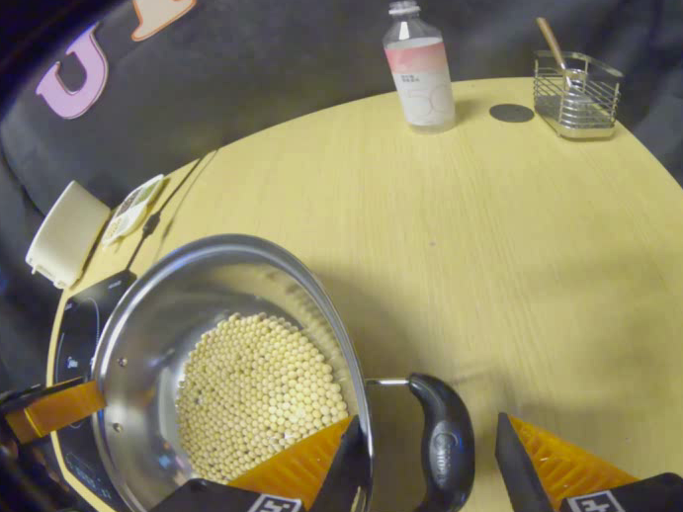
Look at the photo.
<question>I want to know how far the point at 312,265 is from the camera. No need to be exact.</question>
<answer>283 mm</answer>
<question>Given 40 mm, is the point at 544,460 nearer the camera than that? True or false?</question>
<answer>False</answer>
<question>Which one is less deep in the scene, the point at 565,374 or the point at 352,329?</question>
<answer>The point at 565,374</answer>
